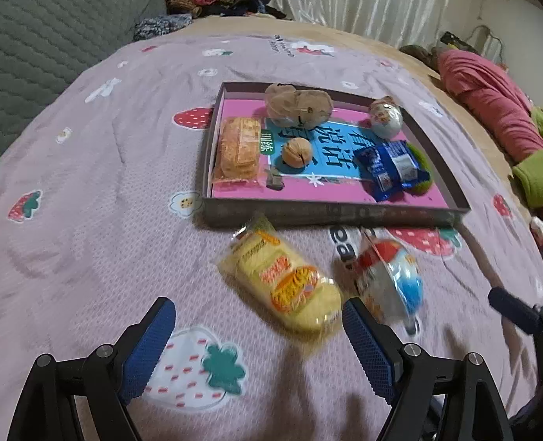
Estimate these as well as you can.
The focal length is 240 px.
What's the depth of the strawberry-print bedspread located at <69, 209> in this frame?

Looks like 7 inches.

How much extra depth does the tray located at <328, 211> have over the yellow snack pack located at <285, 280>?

2 inches.

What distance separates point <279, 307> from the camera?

It's about 6 inches away.

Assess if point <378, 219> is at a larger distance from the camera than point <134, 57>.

No.

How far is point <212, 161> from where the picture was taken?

Its depth is about 9 inches.

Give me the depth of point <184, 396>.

5 inches.

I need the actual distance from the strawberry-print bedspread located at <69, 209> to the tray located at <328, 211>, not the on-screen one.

My estimate is 10 inches.

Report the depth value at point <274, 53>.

Close to 19 inches.

